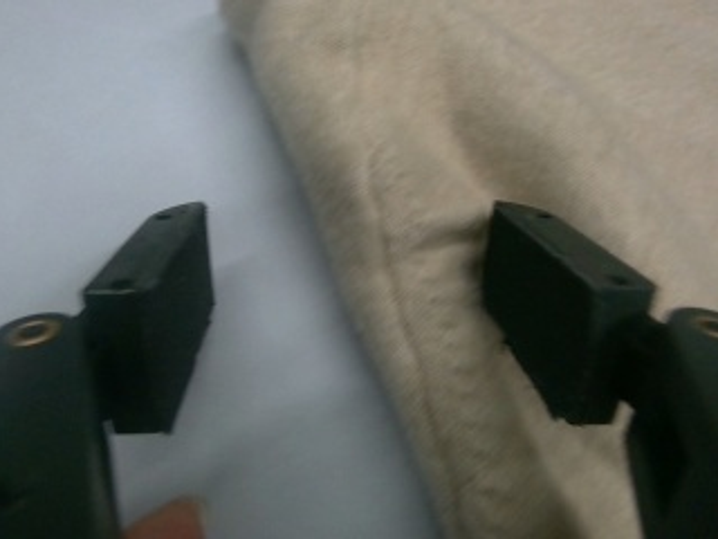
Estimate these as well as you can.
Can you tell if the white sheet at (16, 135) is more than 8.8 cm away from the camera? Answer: Yes.
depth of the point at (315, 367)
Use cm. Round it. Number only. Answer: 10
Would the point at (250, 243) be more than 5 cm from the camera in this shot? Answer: Yes.
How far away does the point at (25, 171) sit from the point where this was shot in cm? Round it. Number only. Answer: 11
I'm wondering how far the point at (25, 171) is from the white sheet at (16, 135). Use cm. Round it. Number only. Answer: 1
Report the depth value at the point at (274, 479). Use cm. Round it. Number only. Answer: 9
